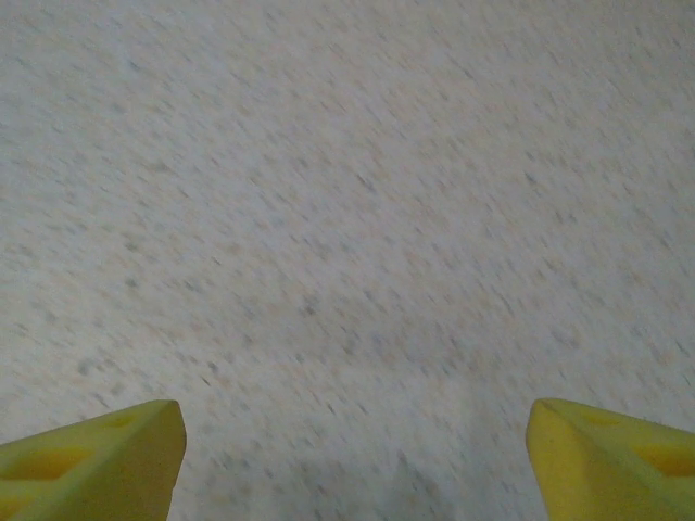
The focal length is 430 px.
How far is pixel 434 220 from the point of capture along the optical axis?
20.0 centimetres

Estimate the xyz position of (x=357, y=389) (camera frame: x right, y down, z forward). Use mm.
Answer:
(3, 47, 162)

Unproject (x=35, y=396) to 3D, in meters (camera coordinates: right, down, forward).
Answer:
(-0.113, 0.048, 0.152)

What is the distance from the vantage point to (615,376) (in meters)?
0.172

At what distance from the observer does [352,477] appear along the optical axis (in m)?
0.148

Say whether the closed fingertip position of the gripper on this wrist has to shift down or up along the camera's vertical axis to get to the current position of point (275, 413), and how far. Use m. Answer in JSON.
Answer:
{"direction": "down", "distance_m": 0.020}

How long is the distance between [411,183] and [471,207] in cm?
3.2

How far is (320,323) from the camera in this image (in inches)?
6.80

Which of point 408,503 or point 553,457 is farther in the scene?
point 408,503

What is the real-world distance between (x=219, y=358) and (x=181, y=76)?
162 mm

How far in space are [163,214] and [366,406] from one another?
122 millimetres

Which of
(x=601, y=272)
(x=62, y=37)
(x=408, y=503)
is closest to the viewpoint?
(x=408, y=503)

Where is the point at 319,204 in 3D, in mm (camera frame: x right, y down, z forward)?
(-14, -28, 200)

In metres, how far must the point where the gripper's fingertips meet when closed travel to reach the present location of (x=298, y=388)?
0.071

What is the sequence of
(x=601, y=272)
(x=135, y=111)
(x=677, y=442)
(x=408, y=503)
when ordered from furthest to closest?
(x=135, y=111) → (x=601, y=272) → (x=408, y=503) → (x=677, y=442)

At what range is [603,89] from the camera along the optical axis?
0.255 meters

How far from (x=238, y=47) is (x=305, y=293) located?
0.533 feet

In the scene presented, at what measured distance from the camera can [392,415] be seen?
0.158 m

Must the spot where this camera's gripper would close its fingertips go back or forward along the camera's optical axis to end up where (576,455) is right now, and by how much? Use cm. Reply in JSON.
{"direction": "back", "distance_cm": 1.8}

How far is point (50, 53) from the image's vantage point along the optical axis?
0.232 meters

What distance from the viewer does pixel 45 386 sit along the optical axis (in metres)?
0.153

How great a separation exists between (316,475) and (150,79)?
21.6cm

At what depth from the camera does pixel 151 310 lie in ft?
0.557

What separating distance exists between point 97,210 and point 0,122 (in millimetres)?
77

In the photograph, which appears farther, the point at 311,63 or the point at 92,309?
the point at 311,63

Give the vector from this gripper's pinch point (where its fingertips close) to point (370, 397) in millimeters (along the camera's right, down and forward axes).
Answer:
(7, 16, 68)

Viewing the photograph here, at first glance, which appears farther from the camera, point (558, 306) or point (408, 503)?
point (558, 306)
